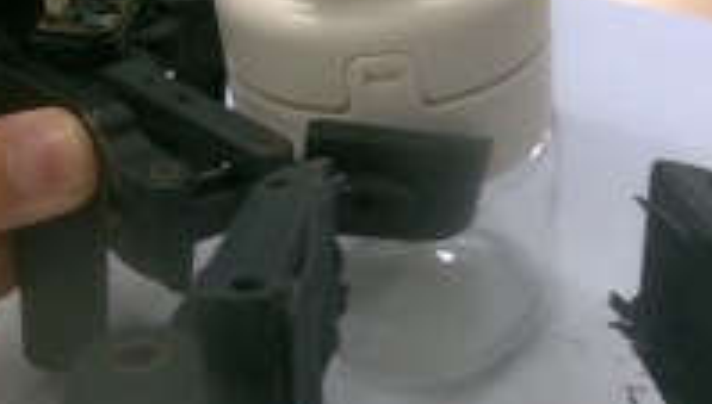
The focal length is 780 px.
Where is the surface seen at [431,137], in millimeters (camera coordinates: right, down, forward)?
(15, -13, 155)

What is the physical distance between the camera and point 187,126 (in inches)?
5.91

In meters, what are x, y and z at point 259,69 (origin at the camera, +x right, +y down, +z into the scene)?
(-0.020, -0.028, 0.164)

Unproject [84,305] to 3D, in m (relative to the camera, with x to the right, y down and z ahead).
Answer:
(-0.061, 0.023, 0.181)

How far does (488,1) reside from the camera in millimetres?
155

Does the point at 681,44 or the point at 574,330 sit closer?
the point at 574,330

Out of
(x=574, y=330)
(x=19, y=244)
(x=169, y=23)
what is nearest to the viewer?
(x=19, y=244)

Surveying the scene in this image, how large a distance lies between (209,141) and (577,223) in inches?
6.11

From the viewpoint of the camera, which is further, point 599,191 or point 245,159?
point 599,191

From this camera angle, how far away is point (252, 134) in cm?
15.0

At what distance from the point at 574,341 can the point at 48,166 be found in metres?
0.15

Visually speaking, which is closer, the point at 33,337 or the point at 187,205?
the point at 187,205

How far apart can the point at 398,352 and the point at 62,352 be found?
8.4cm

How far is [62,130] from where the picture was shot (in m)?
0.14

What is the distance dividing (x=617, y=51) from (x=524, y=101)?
204 mm

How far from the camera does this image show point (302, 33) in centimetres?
15.4

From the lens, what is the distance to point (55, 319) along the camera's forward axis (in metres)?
0.19

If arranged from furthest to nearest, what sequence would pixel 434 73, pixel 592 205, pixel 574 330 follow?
pixel 592 205 → pixel 574 330 → pixel 434 73

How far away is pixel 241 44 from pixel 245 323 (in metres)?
0.10

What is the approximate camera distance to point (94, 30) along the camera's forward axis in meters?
0.16

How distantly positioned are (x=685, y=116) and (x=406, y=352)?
169 mm

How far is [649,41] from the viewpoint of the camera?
1.162 feet

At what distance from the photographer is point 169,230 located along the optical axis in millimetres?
136
